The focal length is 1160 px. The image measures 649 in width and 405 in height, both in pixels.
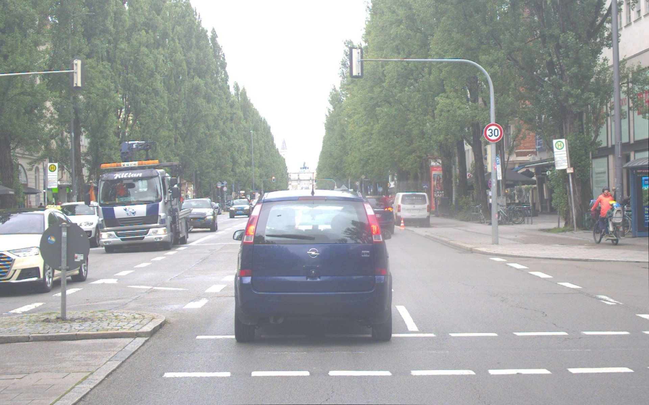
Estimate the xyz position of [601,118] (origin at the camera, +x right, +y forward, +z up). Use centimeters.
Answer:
(1051, 4365, 299)

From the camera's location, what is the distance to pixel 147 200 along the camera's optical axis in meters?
36.5

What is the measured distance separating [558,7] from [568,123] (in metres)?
4.73

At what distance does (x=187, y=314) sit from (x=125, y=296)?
11.6ft

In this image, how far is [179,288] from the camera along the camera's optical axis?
2067 cm

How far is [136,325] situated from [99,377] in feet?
11.8

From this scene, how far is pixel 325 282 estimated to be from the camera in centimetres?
1145

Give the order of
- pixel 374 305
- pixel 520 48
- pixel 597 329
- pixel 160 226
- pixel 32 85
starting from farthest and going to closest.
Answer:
pixel 32 85 > pixel 520 48 > pixel 160 226 > pixel 597 329 > pixel 374 305

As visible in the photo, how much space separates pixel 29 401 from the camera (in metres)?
9.02

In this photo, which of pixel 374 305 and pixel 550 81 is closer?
pixel 374 305

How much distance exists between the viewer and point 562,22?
4406cm

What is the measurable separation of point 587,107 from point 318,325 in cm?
3340

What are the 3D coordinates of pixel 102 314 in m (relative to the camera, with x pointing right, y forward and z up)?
(-2.84, 14.96, -1.49)

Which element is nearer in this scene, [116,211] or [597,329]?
[597,329]

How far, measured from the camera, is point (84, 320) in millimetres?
14359

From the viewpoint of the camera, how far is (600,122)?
1736 inches

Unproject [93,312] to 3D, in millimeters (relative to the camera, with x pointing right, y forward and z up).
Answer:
(-3187, 16125, -1583)

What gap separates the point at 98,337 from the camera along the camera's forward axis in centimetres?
1255

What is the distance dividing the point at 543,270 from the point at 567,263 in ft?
9.34

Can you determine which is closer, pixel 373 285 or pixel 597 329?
pixel 373 285

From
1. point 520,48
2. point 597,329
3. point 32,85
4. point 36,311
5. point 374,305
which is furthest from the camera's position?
point 32,85

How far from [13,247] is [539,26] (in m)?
29.2

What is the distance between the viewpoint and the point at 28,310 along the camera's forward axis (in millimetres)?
16877
